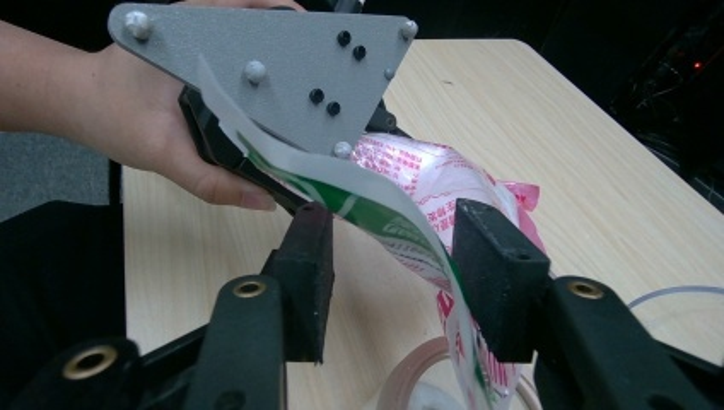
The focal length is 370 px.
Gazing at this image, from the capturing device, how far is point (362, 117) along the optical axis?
0.125 meters

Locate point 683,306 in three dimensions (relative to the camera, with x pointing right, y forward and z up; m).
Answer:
(0.287, 0.328, -0.091)

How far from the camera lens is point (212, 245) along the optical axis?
0.924 ft

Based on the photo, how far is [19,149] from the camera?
3.489 feet

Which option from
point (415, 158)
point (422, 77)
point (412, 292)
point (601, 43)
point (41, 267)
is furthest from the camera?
point (601, 43)

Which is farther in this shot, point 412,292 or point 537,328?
point 412,292

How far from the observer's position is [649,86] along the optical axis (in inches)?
62.91

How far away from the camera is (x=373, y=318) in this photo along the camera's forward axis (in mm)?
268

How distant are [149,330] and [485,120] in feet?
1.326

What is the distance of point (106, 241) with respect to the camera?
37.1 centimetres

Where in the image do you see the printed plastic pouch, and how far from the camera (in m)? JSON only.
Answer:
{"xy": [427, 197], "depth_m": 0.151}

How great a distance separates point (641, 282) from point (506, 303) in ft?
1.153

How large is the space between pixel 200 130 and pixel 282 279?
4.41 inches

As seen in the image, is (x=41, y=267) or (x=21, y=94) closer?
(x=21, y=94)

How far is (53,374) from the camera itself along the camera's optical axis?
0.174 feet

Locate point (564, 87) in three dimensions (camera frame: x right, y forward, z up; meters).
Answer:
(0.301, 0.548, 0.173)

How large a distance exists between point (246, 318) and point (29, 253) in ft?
1.338

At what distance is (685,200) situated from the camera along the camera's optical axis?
16.86 inches
